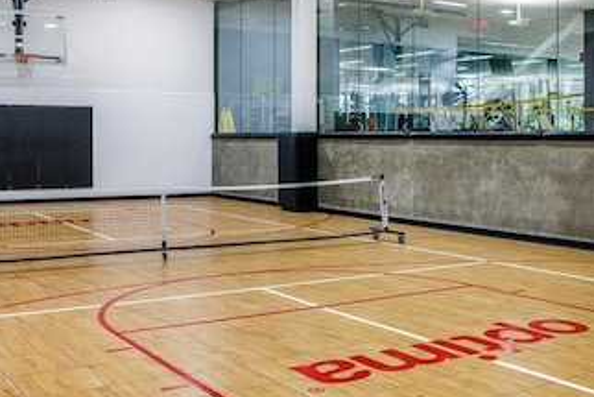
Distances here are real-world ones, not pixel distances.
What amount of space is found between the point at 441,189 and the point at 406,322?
6.08 meters

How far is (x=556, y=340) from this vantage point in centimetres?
542

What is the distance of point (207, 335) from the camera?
221 inches

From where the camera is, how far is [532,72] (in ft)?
35.0

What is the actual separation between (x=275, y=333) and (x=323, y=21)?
988cm

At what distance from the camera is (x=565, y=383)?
4478mm

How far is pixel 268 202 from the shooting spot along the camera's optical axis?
16211 millimetres

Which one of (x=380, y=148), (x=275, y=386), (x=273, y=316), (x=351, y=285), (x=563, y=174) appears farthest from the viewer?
(x=380, y=148)

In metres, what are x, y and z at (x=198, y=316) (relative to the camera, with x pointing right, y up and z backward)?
(-0.78, -0.93, -6.18)

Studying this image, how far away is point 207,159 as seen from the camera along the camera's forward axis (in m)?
18.5

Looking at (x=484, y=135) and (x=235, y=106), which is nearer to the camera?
(x=484, y=135)

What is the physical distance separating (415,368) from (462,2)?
8.05 meters

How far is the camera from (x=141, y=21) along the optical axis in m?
17.3

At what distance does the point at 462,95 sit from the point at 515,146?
1481 millimetres

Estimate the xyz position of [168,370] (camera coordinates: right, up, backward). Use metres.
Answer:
(-0.78, -1.04, -4.78)

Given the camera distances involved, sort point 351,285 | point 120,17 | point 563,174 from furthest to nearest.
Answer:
point 120,17 → point 563,174 → point 351,285

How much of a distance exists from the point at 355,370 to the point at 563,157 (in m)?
6.22

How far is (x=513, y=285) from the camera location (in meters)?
7.44

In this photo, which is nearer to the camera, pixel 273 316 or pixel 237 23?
pixel 273 316

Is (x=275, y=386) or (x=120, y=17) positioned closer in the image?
(x=275, y=386)

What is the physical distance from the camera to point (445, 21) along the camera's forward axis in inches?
461

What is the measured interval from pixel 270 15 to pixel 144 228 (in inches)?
246

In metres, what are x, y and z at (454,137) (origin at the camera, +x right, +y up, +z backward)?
(2.39, 0.92, -11.53)
